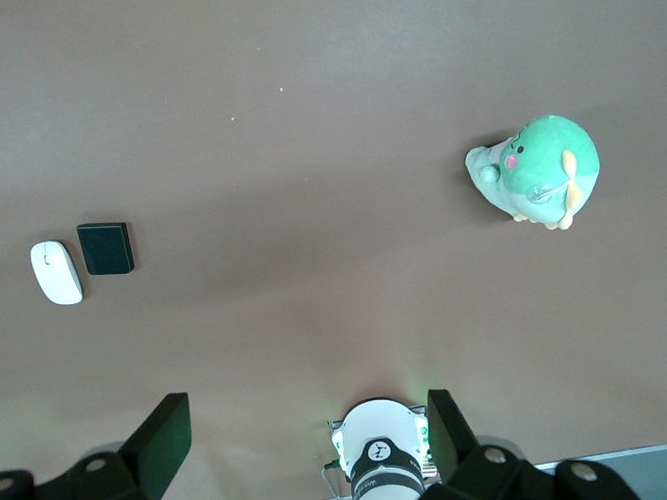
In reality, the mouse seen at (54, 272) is 0.067 m wide.
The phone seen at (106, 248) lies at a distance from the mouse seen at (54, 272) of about 0.101 m.
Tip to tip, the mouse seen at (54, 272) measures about 0.113 m.
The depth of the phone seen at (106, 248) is 0.643 m.
